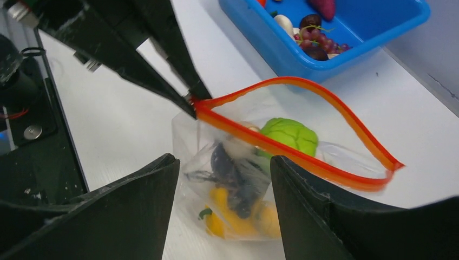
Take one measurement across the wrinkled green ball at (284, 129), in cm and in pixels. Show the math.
Physical size ≈ 5.8 cm
Edges: (267, 122), (317, 144)
Apparent size = √((317 − 267)² + (144 − 122)²) = 55 px
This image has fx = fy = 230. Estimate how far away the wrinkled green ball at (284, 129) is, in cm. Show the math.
Distance from the camera = focal length × physical size ÷ apparent size = 230 × 5.8 ÷ 55 = 24.3 cm
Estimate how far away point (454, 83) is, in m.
0.504
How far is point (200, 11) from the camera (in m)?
0.581
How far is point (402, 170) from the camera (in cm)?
42.5
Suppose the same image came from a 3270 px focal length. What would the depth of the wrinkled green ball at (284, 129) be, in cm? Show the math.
Distance from the camera = focal length × physical size ÷ apparent size = 3270 × 5.8 ÷ 55 = 344.8 cm
